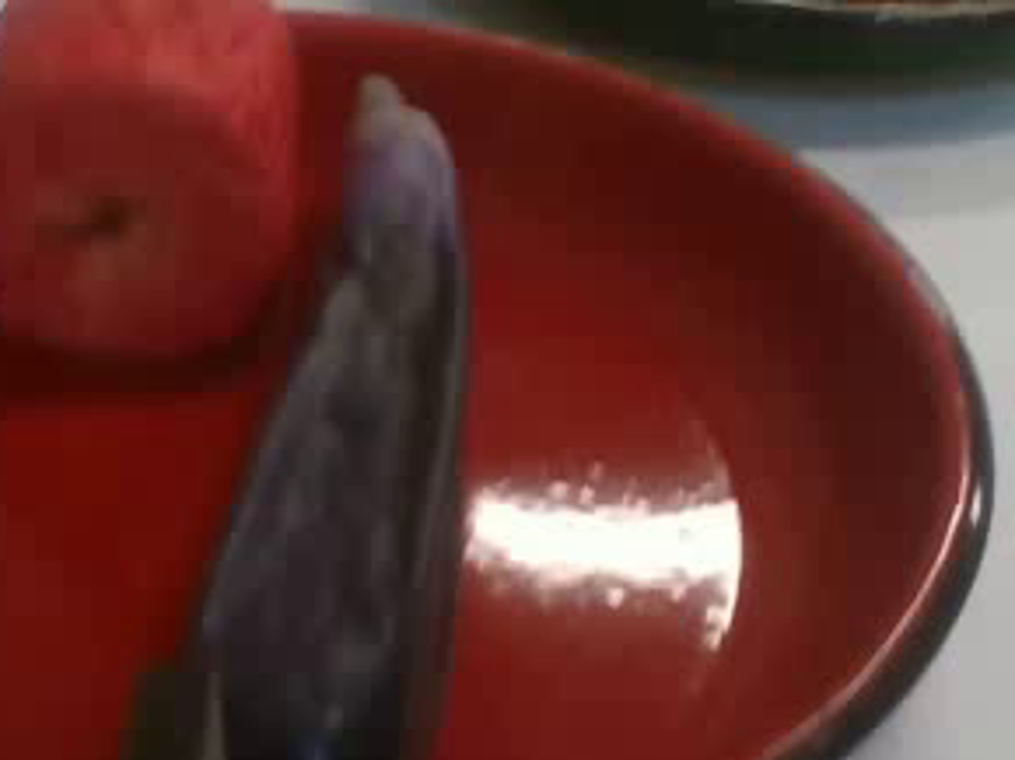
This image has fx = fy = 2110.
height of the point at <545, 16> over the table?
0 millimeters
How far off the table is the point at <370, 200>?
38 millimeters
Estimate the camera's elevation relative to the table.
246 millimeters
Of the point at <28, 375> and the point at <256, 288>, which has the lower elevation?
the point at <28, 375>
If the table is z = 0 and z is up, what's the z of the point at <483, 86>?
30 millimeters
